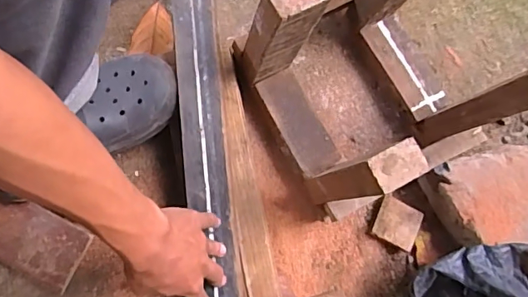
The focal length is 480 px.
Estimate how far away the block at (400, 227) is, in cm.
66.4
